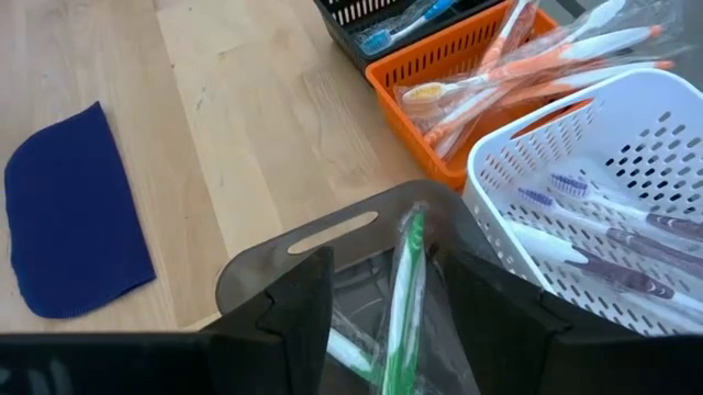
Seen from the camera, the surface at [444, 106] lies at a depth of 27 centimeters.
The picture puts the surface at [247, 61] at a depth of 36 centimeters.
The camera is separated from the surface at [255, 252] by 19 centimeters.
